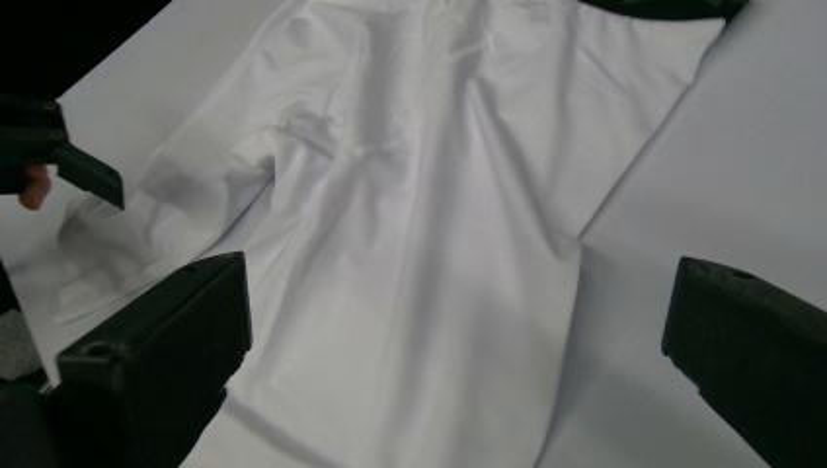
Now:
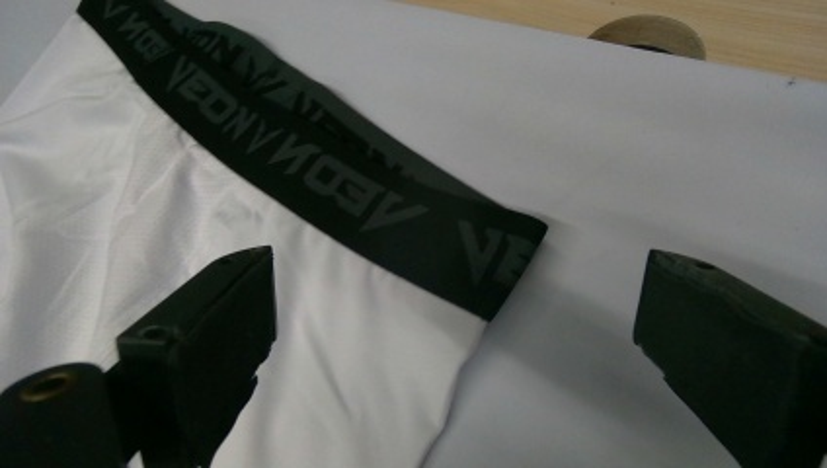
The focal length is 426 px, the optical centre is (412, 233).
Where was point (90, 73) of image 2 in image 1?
out of view
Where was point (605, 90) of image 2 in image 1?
out of view
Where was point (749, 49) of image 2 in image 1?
out of view
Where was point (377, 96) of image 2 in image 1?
out of view
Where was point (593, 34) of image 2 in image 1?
out of view
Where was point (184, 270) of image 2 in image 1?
[473, 38]
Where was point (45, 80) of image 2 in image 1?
out of view
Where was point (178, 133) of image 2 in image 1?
out of view
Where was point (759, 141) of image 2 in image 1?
out of view
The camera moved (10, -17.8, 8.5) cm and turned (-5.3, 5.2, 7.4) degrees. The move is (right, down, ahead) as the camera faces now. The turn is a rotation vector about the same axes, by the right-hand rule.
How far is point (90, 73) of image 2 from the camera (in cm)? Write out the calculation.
Same point in image 1: out of view, so can't triangulate
Estimated depth ≈ 27.9 cm
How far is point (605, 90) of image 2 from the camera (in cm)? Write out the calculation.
Same point in image 1: out of view, so can't triangulate
Estimated depth ≈ 16.0 cm
